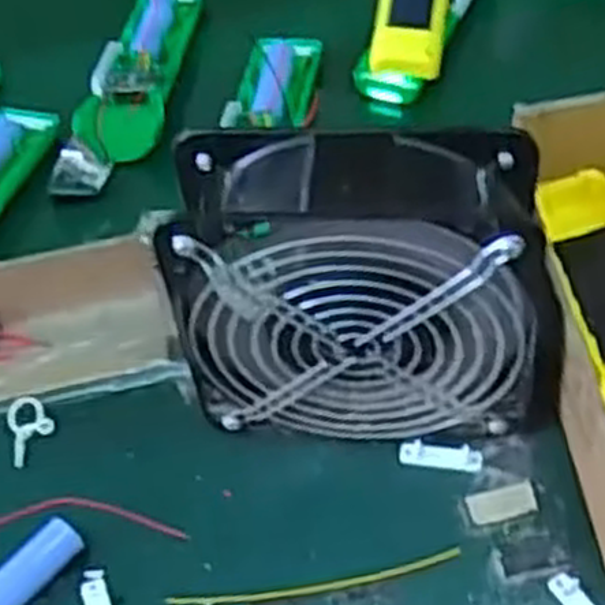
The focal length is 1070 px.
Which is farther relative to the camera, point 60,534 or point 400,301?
point 60,534

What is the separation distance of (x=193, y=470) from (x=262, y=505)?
3.9 centimetres

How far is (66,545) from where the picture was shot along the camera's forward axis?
18.94 inches

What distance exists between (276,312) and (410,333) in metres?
0.06

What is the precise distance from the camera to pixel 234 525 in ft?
1.60

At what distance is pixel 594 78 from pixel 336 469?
62.6 centimetres

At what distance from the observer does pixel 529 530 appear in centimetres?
46.9

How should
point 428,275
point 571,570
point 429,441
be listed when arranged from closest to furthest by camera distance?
point 428,275 → point 571,570 → point 429,441

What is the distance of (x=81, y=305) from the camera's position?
57.0 cm

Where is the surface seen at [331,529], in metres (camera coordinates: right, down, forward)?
(0.013, 0.101, 0.482)

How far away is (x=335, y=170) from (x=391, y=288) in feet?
0.17

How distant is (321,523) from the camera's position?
48.4 centimetres

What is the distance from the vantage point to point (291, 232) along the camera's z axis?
1.329 ft

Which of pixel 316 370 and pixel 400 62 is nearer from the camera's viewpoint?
pixel 316 370

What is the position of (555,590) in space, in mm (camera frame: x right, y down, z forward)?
(107, 122, 449)

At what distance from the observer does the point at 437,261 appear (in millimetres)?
403

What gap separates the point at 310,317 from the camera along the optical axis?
1.434 feet

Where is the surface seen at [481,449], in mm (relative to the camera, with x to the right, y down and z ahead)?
(83, 69, 495)

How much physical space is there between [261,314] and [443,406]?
0.10 metres

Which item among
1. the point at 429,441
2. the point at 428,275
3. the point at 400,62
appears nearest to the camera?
the point at 428,275

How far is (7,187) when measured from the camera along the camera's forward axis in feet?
2.11

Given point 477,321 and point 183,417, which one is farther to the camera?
point 183,417

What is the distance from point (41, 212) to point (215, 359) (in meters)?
0.24
